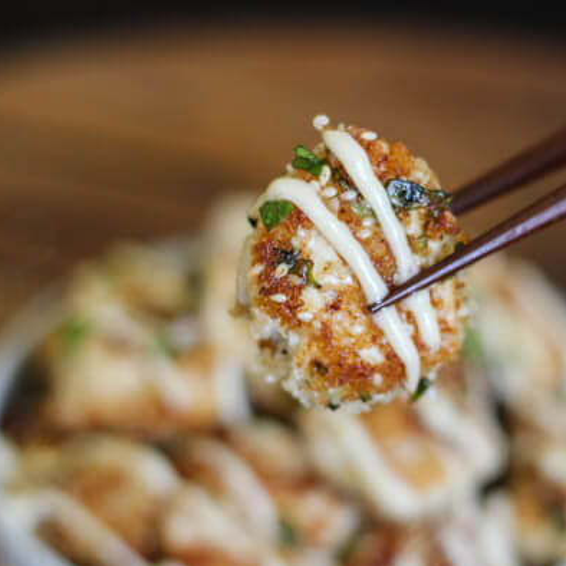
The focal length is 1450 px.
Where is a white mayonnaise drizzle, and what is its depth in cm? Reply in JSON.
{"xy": [388, 224], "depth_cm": 21.8}
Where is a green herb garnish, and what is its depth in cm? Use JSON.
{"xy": [415, 196], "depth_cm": 22.1}
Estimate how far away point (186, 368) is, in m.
0.311
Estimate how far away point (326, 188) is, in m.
0.221
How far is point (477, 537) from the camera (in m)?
0.295
